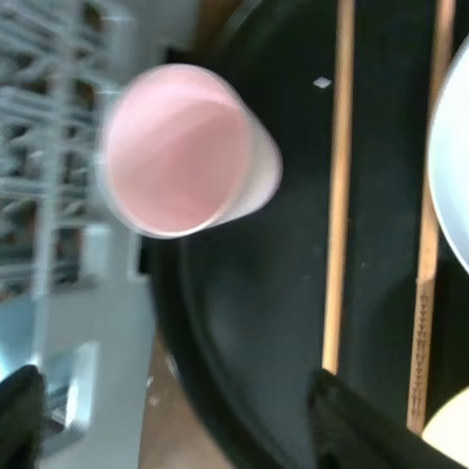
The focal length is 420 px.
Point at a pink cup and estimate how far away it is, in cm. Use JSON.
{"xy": [192, 167], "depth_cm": 21.6}
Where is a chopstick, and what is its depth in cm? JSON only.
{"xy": [443, 28], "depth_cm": 20.4}
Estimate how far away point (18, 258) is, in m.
0.326
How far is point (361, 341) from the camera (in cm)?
22.8
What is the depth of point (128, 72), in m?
0.237
